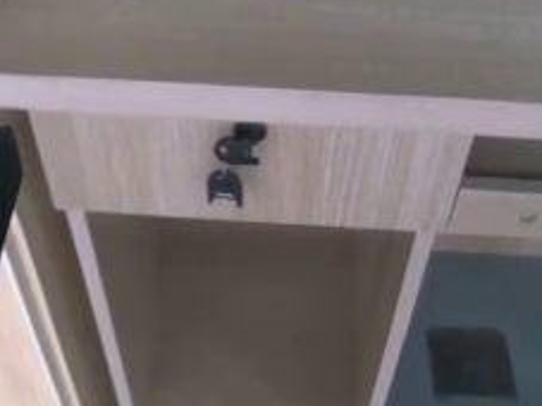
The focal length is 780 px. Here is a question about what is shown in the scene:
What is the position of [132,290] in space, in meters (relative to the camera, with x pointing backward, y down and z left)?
(-0.817, 0.092, 0.144)

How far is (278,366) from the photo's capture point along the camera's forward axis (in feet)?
3.261

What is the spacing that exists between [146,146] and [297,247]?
1.995ft

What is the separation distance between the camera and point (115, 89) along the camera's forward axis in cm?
46.1

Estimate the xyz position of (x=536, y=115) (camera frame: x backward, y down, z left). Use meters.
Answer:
(-0.456, -0.050, -0.154)

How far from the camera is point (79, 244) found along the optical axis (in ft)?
2.099

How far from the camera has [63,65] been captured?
46.5 cm

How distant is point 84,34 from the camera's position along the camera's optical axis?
18.99 inches

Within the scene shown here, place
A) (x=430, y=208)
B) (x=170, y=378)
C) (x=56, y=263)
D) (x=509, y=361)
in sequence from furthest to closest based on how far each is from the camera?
1. (x=509, y=361)
2. (x=170, y=378)
3. (x=56, y=263)
4. (x=430, y=208)

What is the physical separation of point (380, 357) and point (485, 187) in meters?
0.295

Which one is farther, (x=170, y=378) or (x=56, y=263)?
(x=170, y=378)

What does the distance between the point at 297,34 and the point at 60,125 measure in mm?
163

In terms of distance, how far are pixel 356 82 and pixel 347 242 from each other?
662 mm

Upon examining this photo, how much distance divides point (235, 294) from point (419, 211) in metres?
0.537

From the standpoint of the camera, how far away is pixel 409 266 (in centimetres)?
63.4

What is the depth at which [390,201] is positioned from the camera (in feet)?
1.782

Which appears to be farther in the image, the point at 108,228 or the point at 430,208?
the point at 108,228

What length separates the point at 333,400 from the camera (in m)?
0.970

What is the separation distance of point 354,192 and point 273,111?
0.104 meters

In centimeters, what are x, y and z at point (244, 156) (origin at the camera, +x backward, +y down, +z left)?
(-49.3, -2.8, 1.6)

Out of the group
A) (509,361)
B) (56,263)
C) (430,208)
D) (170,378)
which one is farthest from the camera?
(509,361)

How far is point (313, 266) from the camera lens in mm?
1083

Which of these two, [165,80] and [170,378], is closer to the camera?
[165,80]
